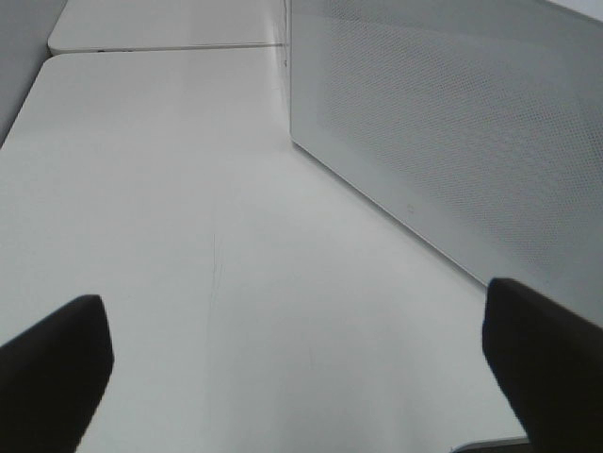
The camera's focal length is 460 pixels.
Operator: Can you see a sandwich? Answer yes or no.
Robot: no
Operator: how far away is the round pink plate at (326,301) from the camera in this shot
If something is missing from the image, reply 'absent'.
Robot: absent
